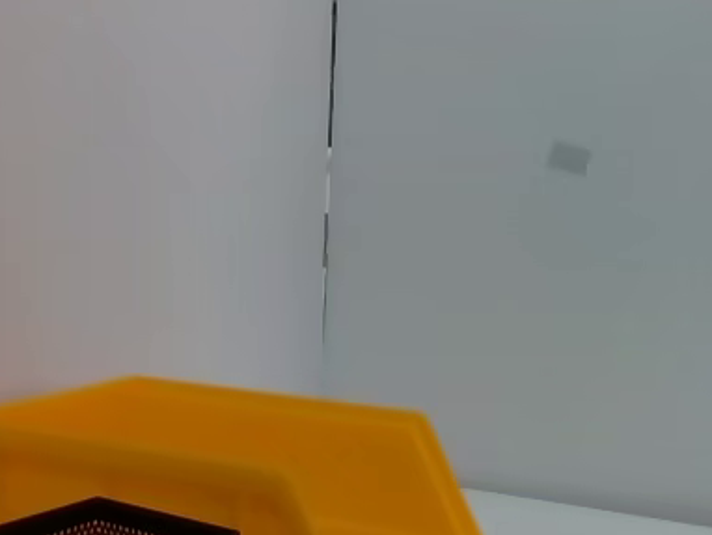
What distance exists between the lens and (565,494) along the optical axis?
0.864 m

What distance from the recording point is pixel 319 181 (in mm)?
919

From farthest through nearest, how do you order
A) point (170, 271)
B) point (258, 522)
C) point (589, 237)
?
point (589, 237)
point (170, 271)
point (258, 522)

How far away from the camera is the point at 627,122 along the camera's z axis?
832 mm

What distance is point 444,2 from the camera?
2.896 ft

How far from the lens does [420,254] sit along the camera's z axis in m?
0.903

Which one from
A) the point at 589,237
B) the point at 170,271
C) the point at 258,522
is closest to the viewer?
the point at 258,522

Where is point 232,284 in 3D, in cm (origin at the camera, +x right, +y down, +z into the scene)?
(-8.9, 1.2, 81.2)

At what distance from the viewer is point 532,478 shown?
0.874 m

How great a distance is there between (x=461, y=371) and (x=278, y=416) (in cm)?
33.1

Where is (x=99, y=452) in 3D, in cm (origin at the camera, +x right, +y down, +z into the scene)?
(-10.7, 7.7, 47.5)

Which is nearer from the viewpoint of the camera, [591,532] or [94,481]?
[94,481]

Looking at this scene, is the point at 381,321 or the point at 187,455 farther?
the point at 381,321

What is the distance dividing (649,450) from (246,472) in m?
0.476

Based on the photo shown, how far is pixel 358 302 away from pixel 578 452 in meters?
0.212

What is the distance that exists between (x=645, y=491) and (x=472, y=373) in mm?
156

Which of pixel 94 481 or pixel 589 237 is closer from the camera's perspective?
pixel 94 481

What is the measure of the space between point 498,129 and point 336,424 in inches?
14.63

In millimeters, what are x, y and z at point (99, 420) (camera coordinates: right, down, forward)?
(-137, 82, 608)

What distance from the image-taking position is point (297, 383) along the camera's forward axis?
0.914m

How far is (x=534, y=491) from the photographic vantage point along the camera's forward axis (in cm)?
87.3

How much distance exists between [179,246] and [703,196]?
372 mm

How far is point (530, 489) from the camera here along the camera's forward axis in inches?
34.44
